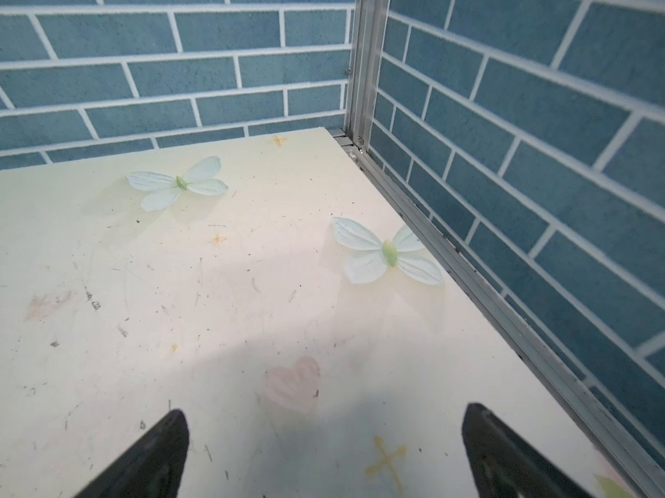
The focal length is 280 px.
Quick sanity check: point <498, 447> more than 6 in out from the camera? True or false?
False.
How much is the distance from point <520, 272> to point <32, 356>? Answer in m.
0.392 m.
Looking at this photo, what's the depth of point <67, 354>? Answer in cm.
17.9 cm.
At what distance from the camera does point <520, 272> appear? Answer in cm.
27.2 cm.
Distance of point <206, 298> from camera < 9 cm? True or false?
False.
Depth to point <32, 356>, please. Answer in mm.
177 mm.
